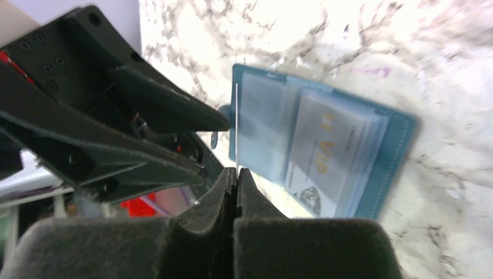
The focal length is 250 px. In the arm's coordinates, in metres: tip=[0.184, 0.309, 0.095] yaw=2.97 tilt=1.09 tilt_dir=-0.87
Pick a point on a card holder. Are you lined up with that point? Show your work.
Card holder: pixel (324, 140)
Going straight down, the gripper lands at: (318, 152)
Gap right in the image ≈ 0.004 m
Gap up in the image ≈ 0.010 m
Image right, in the arm's axes = (cos(yaw), sin(yaw)) = (cos(2.97), sin(2.97)) = (-0.985, 0.171)
Image up, in the arm's axes = (-sin(yaw), cos(yaw)) = (-0.171, -0.985)
Move = gap right * image right + gap up * image up = 0.004 * (-0.985, 0.171) + 0.010 * (-0.171, -0.985) = (-0.006, -0.009) m
Target = tip + move = (0.184, 0.309) + (-0.006, -0.009) = (0.178, 0.300) m
Distance to move = sqrt((-0.006)^2 + (-0.009)^2) = 0.011 m
Lined up (within 0.02 m)? 0.011 < 0.02, so yes
